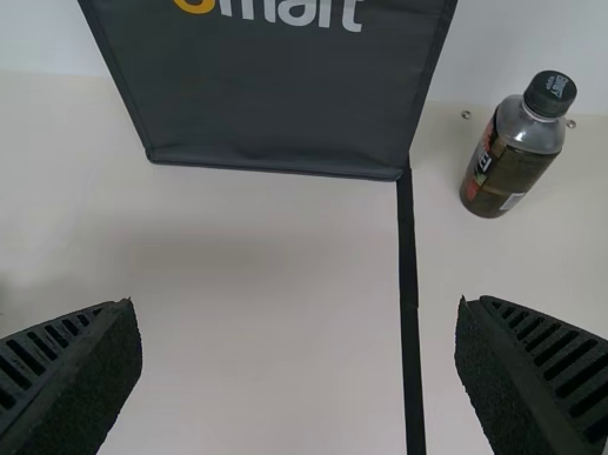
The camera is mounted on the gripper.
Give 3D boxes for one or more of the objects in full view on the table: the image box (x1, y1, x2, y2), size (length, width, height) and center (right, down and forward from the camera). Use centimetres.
- dark plastic bottle: [460, 71, 577, 218]; [6.9, 5.0, 16.2]; [20.9, -7.2, 46.5] cm

